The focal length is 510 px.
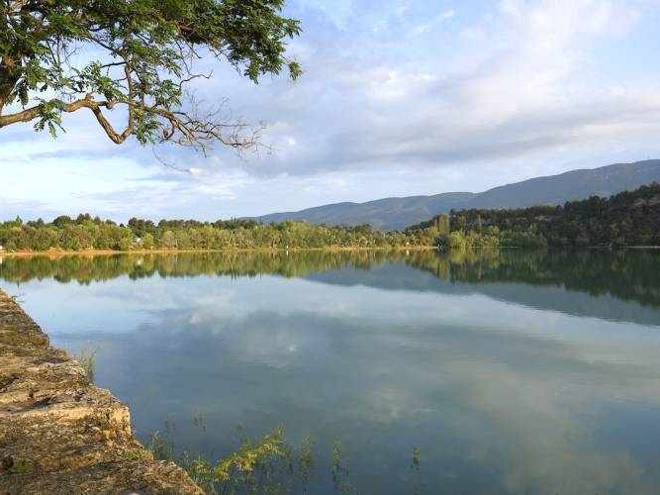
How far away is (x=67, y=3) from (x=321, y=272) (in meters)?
41.9

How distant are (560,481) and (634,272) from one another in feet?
142

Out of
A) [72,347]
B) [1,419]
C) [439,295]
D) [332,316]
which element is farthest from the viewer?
[439,295]

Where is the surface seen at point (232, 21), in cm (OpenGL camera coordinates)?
(-154, 353, -789)

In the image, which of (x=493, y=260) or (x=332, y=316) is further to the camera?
(x=493, y=260)

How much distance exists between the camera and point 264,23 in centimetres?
785

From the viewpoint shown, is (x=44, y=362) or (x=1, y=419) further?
(x=44, y=362)

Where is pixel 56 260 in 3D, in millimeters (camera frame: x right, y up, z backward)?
(-32773, -1612, -58824)

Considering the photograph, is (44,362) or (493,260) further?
(493,260)

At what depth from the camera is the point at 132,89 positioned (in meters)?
7.99

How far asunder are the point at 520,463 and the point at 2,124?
8537 millimetres

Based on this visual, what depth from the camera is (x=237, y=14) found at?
7.91 meters

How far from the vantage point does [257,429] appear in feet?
26.3

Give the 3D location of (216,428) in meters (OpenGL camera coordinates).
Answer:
(-1.81, -2.86, -7.96)

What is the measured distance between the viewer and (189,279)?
3681cm

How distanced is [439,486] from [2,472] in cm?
534

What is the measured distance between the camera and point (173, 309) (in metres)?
21.9

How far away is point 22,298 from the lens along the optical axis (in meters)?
21.8

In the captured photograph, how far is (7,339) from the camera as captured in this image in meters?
5.53

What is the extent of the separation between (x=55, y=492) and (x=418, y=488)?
200 inches

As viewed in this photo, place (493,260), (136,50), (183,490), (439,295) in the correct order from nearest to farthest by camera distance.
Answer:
(183,490) → (136,50) → (439,295) → (493,260)

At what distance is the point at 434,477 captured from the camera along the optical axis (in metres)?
6.77

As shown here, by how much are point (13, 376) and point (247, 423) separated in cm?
467
